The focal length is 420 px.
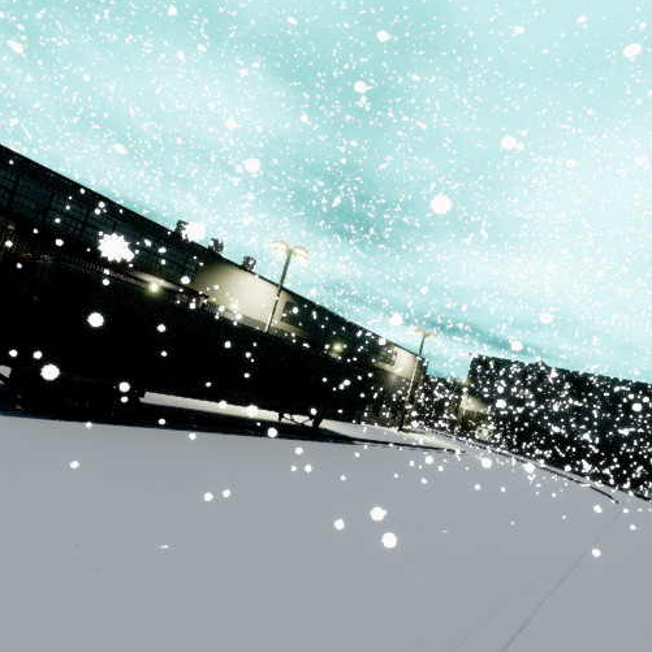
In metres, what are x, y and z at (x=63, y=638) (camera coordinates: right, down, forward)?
(-2.25, 2.69, 3.52)

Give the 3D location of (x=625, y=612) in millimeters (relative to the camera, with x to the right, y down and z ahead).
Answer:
(5227, 5014, 6802)

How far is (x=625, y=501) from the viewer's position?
29384 millimetres

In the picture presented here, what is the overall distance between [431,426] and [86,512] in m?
68.2

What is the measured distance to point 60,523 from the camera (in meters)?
5.50

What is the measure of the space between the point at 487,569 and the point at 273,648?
18.5ft

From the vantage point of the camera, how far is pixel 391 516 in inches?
391

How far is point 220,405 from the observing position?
742 centimetres

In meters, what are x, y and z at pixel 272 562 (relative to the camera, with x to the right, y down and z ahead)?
(-0.76, 3.45, 5.89)

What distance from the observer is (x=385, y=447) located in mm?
23966

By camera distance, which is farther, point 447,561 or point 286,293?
point 286,293

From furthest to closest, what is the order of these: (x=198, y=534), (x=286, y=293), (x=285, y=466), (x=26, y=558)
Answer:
(x=286, y=293)
(x=285, y=466)
(x=198, y=534)
(x=26, y=558)

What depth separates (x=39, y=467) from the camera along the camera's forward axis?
7243mm

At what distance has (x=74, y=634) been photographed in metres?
3.60

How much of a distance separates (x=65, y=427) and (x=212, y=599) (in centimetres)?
749

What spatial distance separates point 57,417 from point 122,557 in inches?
280

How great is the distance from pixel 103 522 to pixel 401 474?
12547 millimetres

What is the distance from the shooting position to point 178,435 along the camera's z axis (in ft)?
41.5

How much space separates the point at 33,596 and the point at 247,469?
6978 millimetres

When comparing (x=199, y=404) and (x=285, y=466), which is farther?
(x=199, y=404)

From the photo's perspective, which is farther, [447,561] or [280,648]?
[447,561]

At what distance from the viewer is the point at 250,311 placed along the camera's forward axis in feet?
87.8

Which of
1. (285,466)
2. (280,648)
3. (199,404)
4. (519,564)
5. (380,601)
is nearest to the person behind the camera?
(280,648)
